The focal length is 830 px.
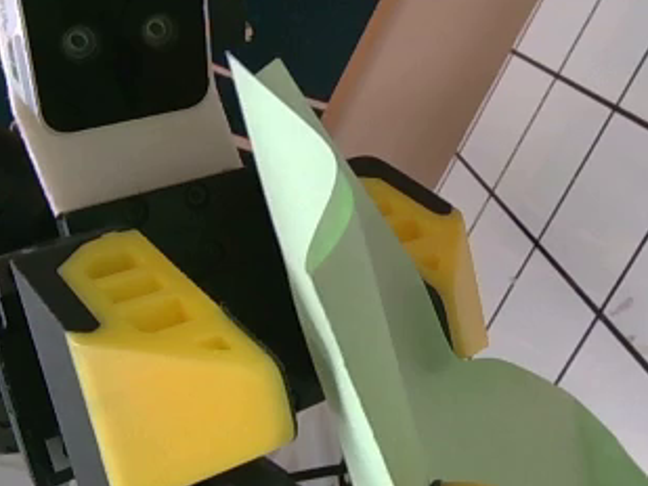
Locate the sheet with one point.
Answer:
(374, 348)

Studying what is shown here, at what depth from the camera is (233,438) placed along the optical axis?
14.4 cm

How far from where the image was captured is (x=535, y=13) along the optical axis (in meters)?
0.67

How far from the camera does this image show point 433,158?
0.76 meters

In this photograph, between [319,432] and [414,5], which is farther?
[414,5]

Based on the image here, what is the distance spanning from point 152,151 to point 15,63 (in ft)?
0.12

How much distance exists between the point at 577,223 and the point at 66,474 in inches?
14.30

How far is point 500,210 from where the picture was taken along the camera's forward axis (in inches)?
23.64

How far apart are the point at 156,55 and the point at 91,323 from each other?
0.266ft

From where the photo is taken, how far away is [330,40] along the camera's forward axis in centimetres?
71.7

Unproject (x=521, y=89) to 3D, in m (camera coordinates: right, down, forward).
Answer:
(0.158, -0.123, 0.647)

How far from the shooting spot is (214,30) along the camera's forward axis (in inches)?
8.30

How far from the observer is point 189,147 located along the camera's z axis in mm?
217

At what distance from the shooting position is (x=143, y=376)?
143 millimetres

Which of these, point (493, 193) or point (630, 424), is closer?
point (630, 424)

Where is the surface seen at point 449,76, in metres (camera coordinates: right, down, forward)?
(0.113, -0.149, 0.730)

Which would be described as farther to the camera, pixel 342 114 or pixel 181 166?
pixel 342 114

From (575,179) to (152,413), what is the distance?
423 mm
